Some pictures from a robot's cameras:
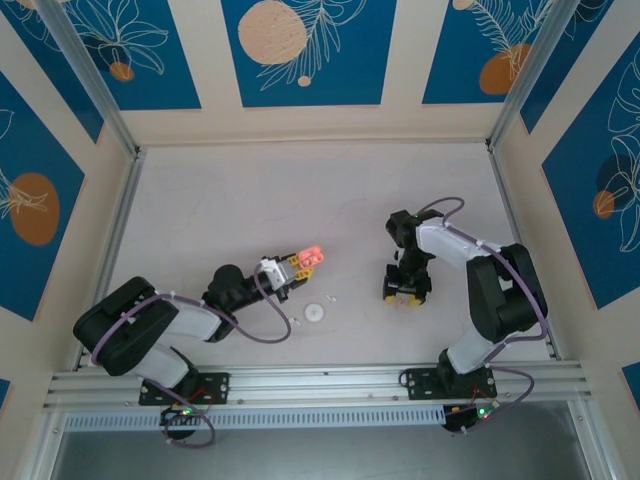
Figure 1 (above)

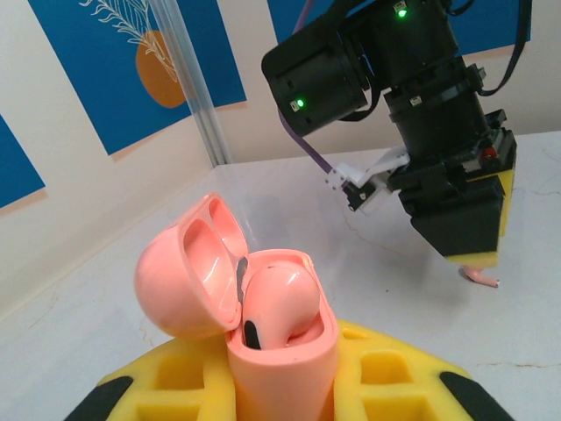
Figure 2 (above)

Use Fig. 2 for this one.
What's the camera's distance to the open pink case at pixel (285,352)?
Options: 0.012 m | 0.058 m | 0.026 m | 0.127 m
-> 0.058 m
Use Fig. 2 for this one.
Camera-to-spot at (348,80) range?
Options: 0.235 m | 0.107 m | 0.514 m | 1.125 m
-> 0.235 m
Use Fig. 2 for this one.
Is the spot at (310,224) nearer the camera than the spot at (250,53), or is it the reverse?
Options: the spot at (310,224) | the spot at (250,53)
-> the spot at (310,224)
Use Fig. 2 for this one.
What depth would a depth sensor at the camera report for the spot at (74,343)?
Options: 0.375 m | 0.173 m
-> 0.375 m
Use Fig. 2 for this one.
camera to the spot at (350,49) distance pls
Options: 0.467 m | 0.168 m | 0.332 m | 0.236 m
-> 0.236 m
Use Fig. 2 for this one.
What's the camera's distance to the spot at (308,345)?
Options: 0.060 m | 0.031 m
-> 0.060 m
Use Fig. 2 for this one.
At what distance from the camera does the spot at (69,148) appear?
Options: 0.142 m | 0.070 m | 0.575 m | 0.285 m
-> 0.575 m
